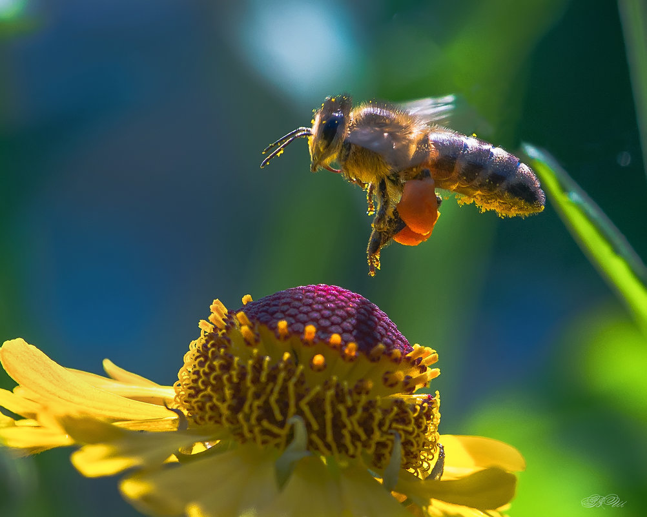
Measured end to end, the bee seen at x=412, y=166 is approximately 16mm.
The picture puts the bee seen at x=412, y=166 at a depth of 61mm.
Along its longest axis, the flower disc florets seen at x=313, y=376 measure 14mm.
